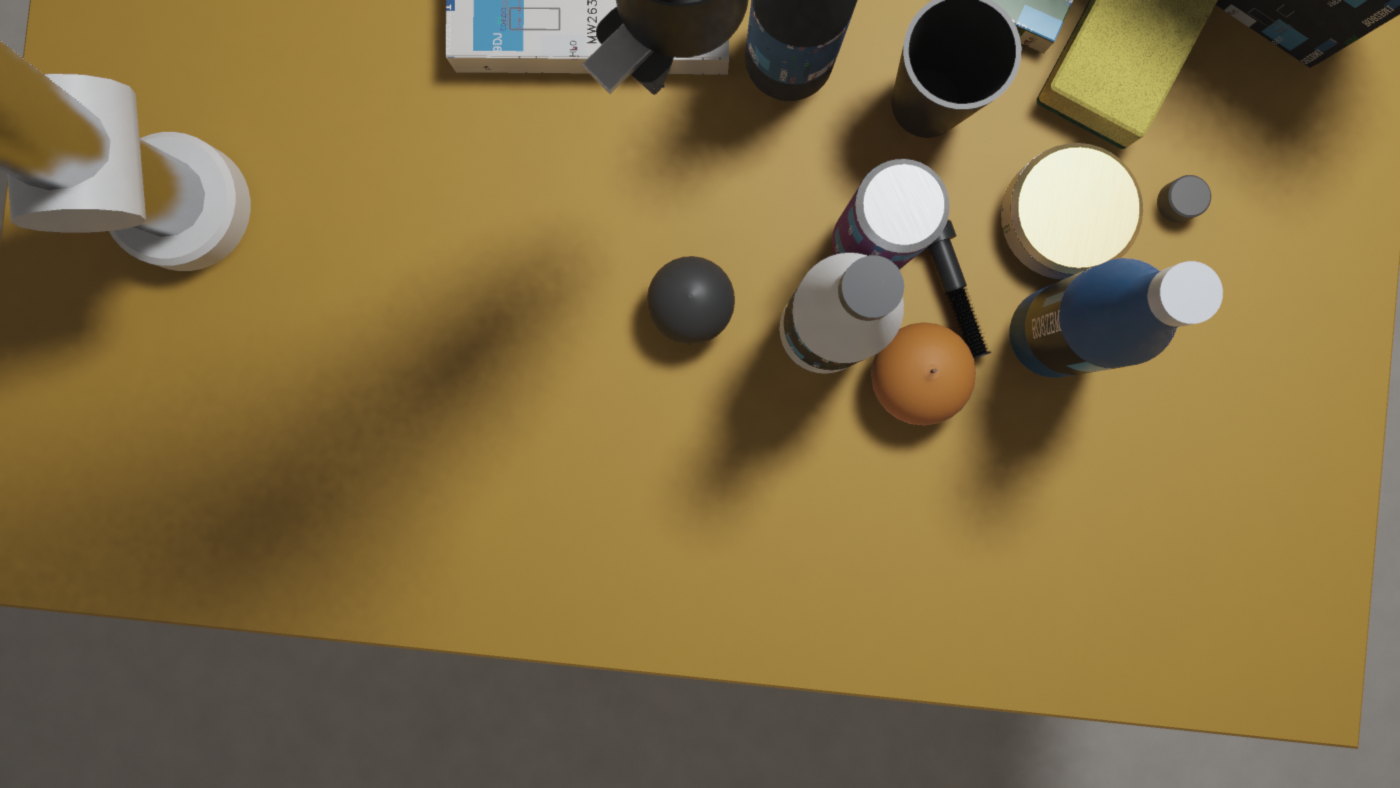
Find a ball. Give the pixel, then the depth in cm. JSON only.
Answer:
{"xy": [690, 300], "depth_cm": 77.3}

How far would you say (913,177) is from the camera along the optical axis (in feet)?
2.290

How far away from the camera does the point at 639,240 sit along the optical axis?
32.73 inches

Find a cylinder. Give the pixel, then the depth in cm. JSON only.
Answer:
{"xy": [1184, 199], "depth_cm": 80.9}

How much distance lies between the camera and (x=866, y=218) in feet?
2.287

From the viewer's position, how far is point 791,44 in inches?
28.24

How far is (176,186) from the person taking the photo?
29.70 inches

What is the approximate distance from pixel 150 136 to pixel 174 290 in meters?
0.101

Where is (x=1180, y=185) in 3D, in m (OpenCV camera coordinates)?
(0.312, -0.135, 0.810)

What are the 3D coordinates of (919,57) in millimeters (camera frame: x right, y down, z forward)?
(142, -217, 805)

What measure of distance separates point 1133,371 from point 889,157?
216 millimetres

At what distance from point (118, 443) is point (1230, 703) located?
754mm

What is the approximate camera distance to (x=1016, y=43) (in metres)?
0.723

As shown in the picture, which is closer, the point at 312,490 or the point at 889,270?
the point at 889,270

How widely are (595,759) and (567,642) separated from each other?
81.5cm

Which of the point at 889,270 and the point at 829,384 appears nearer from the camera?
the point at 889,270

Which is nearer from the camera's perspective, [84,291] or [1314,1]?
[1314,1]

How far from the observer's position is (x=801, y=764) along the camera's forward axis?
1579 millimetres

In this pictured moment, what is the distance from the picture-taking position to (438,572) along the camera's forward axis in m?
0.824
